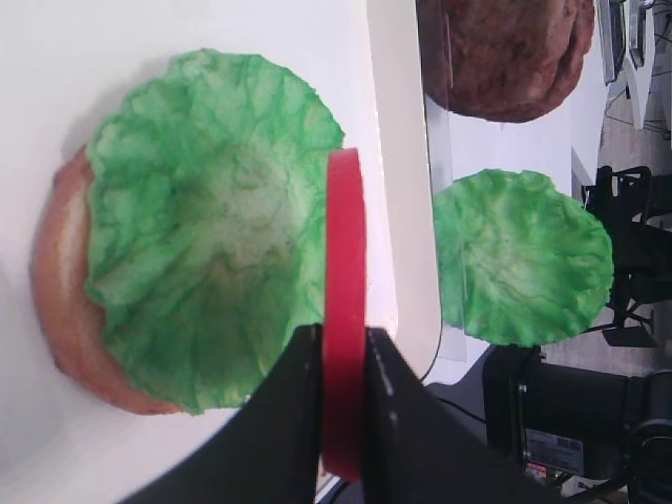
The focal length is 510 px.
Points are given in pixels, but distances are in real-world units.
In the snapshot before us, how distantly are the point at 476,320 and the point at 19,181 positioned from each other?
0.937 feet

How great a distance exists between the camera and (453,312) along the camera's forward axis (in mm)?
321

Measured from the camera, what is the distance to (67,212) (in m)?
0.14

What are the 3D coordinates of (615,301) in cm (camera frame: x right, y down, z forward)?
(176.6, 45.9, 329.0)

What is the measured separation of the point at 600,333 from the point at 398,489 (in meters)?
3.94

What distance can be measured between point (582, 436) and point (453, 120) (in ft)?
1.00

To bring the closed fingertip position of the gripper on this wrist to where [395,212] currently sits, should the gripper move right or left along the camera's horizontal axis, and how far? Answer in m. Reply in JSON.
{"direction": "right", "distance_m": 0.032}

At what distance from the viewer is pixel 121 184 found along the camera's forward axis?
141 mm

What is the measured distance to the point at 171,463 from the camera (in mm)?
183

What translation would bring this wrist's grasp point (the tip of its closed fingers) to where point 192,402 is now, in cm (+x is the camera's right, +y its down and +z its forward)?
(-4.6, 2.6, 3.9)

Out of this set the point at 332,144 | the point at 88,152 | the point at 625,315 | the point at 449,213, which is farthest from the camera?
the point at 625,315

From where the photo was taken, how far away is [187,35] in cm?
18.0

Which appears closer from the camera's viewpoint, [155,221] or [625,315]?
[155,221]

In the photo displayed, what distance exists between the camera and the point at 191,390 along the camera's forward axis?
161 mm

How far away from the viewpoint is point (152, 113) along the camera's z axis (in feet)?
0.48

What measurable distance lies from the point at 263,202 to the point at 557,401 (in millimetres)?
398

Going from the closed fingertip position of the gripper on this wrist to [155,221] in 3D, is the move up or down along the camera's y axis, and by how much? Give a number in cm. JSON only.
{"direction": "up", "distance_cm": 3.0}

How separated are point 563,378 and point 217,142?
0.43 m

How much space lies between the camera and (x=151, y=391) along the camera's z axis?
0.493 ft

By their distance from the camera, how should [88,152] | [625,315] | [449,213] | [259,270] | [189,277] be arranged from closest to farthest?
[88,152] < [189,277] < [259,270] < [449,213] < [625,315]

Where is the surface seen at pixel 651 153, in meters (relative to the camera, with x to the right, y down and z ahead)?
(2.145, -0.516, 3.543)

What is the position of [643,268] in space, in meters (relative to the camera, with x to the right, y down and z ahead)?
(1.724, 0.219, 2.925)

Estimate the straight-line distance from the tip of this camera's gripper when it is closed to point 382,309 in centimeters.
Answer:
17.7

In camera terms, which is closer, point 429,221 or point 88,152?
point 88,152

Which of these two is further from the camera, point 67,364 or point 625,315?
point 625,315

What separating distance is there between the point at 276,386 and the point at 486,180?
258 mm

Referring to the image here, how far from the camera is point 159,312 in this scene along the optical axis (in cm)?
15.2
